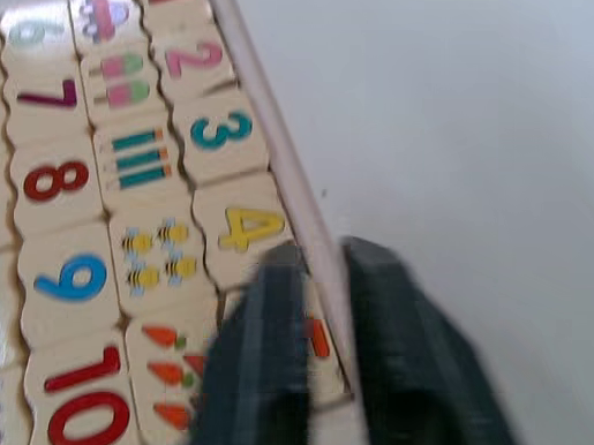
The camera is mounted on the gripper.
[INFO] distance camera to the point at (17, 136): 151 millimetres
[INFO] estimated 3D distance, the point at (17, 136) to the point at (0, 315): 63 millimetres
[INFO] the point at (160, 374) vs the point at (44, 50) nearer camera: the point at (160, 374)
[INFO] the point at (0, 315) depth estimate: 125 millimetres
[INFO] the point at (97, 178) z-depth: 145 millimetres
